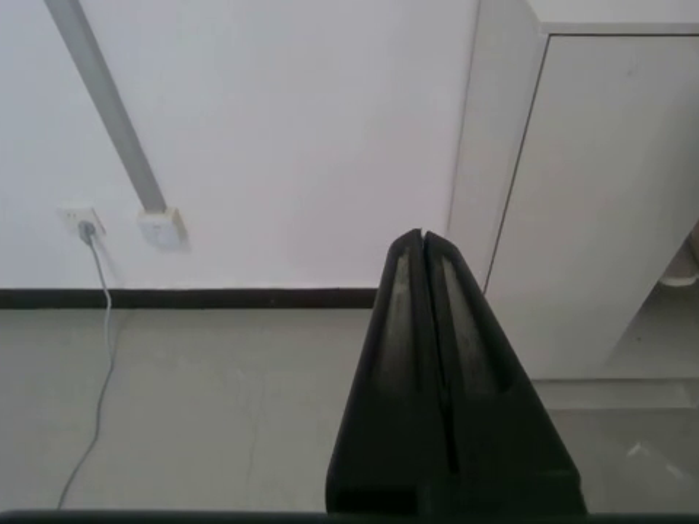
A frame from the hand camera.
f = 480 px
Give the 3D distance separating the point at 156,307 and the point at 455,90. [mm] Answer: around 965 mm
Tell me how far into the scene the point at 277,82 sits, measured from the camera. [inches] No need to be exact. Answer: around 34 in
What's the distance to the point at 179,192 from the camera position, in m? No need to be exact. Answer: around 1.04 m
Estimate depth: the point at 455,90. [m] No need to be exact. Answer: around 0.84 m
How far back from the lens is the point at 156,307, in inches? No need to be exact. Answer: around 53 in
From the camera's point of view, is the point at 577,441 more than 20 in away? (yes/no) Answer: yes
